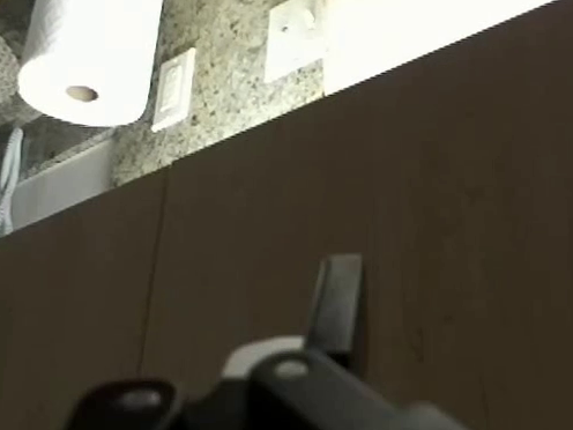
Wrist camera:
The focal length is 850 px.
- Measure the straight-line distance from point [307, 375] to point [298, 260]. Give it in centimetres. Format: JSON
- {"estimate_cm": 40.3}
- Checking: how far is point [298, 260] from my camera right now? Give it in centimetres. Format: JSON
- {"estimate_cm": 51.8}
- How much farther than point [537, 212] is point [269, 330] from the camera? Give it in centimetres. Format: JSON
- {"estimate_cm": 10.8}
- From where this photo was taken, how far away is point [238, 173]? Give it in centimetres. Format: JSON
- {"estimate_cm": 59.2}
- Judge whether point [307, 375] lies more than 21 centimetres away from the camera. Format: JSON
- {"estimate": false}
- Find the depth of point [416, 231]. Give it in centimetres. Format: JSON
- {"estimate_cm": 46.0}
